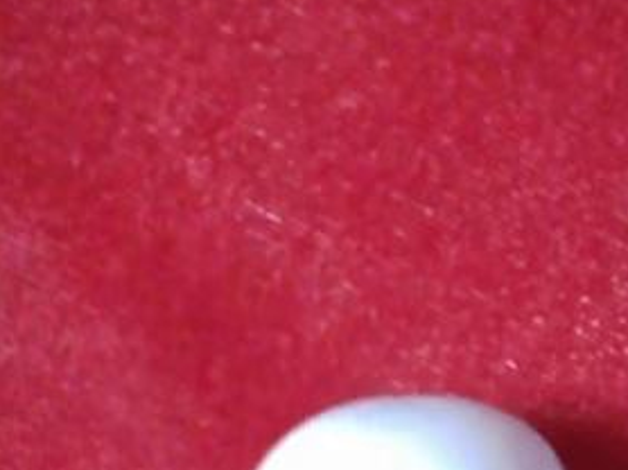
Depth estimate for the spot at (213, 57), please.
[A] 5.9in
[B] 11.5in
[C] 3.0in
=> A
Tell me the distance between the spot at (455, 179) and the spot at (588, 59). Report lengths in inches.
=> 0.7in
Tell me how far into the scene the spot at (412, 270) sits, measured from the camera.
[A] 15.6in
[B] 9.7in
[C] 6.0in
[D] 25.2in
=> C
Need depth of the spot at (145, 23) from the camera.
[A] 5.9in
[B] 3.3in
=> A
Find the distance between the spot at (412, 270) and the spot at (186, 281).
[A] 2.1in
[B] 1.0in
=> B
